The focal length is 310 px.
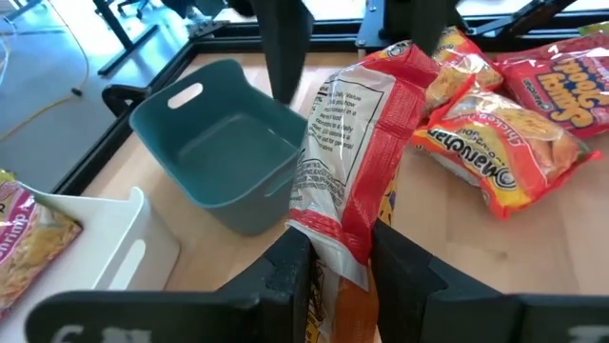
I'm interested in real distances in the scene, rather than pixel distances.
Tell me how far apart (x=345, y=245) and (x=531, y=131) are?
0.909 ft

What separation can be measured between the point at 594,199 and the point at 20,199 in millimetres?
531

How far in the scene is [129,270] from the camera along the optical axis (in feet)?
0.837

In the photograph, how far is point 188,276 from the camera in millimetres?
296

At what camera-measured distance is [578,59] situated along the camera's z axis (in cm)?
32.6

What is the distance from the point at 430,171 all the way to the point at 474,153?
53 millimetres

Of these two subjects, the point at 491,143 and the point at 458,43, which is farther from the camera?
the point at 458,43

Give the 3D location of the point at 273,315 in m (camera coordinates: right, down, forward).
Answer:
(-0.005, 0.021, 0.046)

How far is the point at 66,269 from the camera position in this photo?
319 mm

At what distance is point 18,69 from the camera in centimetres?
278.2

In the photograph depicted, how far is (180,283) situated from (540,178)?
339 mm

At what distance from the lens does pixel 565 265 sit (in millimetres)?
246

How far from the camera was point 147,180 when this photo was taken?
388 mm

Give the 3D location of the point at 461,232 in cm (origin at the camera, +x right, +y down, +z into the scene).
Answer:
(14.0, 5.2, 27.8)

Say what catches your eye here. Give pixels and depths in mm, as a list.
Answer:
- red glossy plastic ramen packet (366, 156): 94 mm

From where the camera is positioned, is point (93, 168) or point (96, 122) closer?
point (93, 168)

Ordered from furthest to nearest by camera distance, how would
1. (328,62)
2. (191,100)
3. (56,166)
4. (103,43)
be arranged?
1. (103,43)
2. (56,166)
3. (328,62)
4. (191,100)

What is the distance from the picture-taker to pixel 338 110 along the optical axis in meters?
0.102
